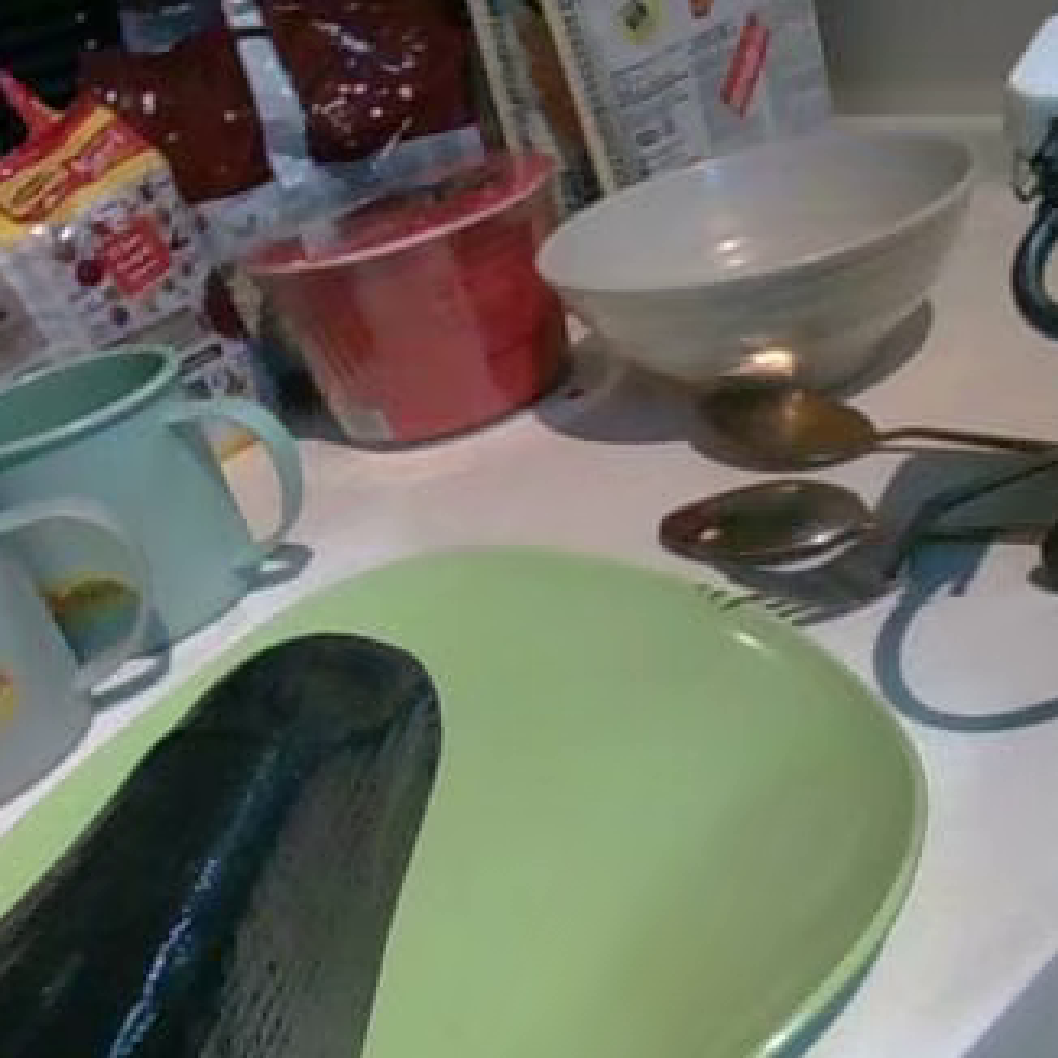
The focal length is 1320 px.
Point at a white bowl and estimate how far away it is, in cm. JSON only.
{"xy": [799, 270], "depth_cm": 40.2}
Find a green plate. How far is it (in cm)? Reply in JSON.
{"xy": [663, 871], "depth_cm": 28.1}
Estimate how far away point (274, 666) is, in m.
0.087
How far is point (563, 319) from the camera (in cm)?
52.6
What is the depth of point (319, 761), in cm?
7.7
